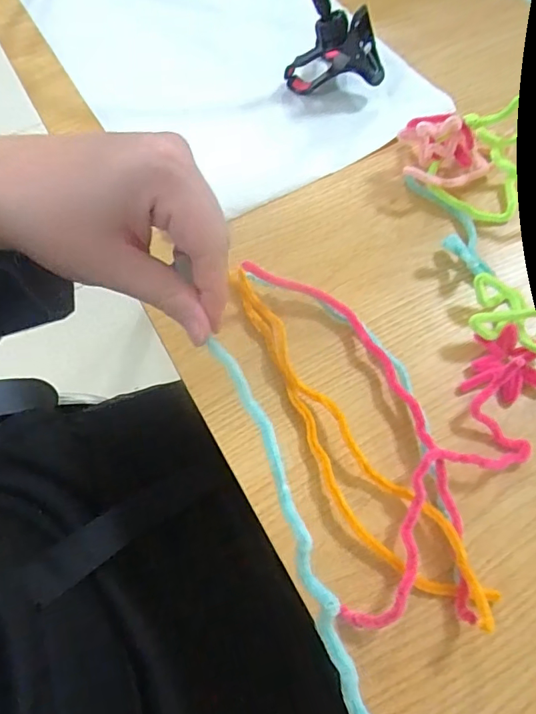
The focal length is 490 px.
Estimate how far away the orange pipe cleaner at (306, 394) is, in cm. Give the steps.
Edge pixels: (232, 282), (495, 602)
Real size ≈ 26.3 cm
Apparent size = √((495 − 232)² + (602 − 282)²) = 414 px
Distance = focal length × real size ÷ apparent size = 490 × 26.3 ÷ 414 = 31.1 cm
